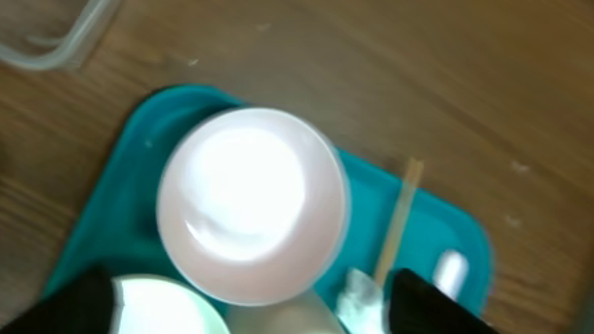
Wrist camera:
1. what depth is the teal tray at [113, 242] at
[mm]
about 291 mm
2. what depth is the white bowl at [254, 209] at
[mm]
about 297 mm
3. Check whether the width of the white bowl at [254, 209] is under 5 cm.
no
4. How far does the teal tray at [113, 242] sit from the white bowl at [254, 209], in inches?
about 3.8 in
